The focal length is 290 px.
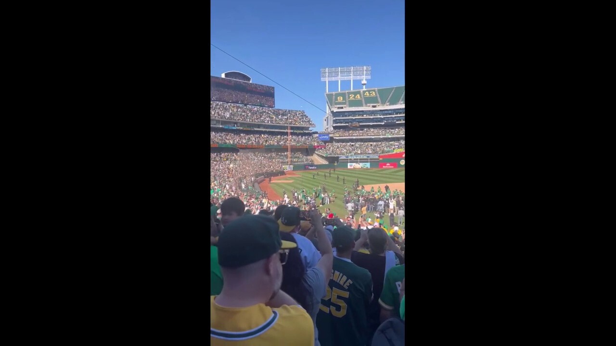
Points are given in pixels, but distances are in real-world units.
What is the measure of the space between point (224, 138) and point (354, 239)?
259cm

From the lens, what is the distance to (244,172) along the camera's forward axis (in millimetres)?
3059

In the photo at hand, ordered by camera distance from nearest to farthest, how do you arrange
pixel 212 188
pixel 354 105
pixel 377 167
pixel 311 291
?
pixel 311 291
pixel 212 188
pixel 377 167
pixel 354 105

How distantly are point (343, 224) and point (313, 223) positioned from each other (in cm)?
39

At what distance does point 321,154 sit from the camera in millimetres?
3826

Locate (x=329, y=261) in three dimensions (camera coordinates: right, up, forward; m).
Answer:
(0.16, -0.64, 2.05)

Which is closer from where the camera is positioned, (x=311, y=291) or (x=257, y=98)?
(x=311, y=291)

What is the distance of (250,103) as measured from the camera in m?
3.47

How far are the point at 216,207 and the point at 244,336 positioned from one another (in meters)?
1.17

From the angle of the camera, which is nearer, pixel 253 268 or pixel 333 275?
pixel 253 268

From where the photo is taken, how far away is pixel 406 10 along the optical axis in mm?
1386

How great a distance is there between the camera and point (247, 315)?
1586 mm

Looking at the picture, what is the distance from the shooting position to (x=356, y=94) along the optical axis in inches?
155

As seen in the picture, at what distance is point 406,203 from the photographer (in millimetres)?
1415

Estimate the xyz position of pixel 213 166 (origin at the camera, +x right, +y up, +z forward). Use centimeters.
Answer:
(-90, 6, 271)

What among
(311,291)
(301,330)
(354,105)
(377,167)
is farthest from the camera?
(354,105)

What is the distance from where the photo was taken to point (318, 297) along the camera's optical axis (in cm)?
200

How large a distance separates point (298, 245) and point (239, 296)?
0.59 metres

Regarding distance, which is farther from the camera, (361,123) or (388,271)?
(361,123)

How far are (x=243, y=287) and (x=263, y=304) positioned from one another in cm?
15

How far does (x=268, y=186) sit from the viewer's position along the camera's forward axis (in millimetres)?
3020

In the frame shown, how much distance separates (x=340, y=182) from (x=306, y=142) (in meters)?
1.26

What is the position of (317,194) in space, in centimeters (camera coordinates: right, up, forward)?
(9, -21, 277)
